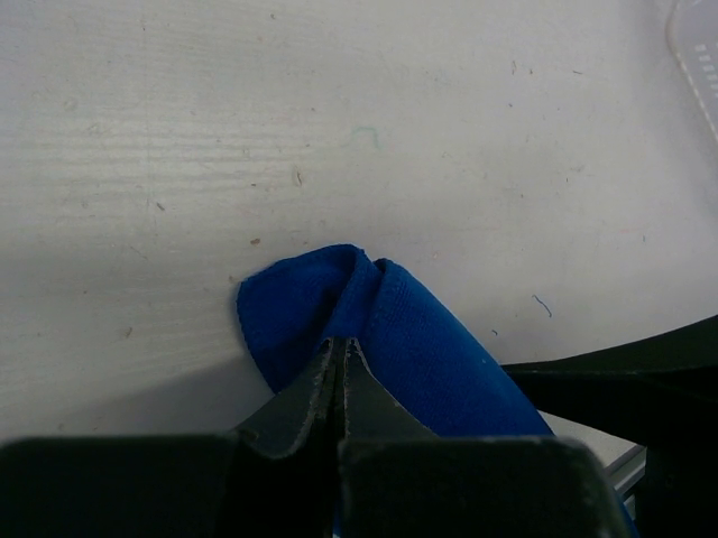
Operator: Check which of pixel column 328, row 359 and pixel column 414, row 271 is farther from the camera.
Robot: Pixel column 414, row 271.
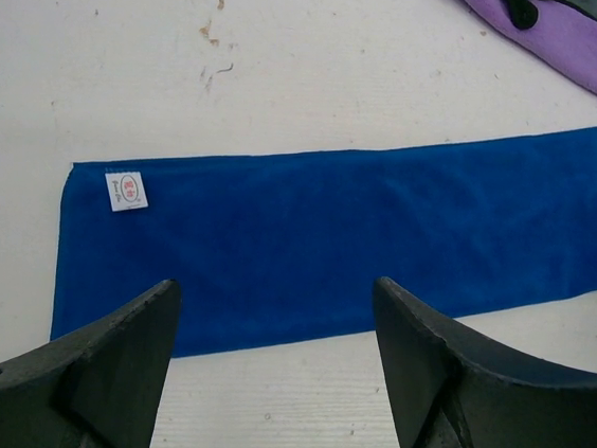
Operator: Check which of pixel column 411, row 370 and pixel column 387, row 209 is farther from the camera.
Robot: Pixel column 387, row 209.
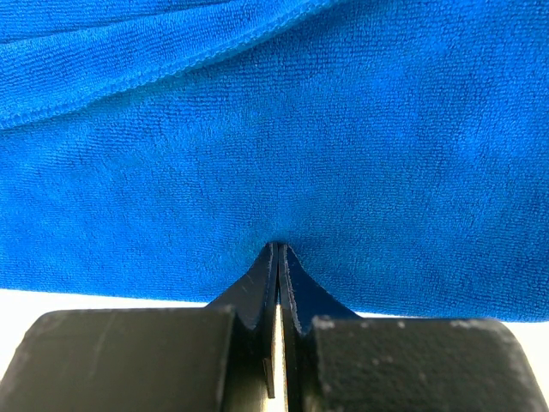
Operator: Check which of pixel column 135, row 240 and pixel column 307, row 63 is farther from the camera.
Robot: Pixel column 135, row 240.
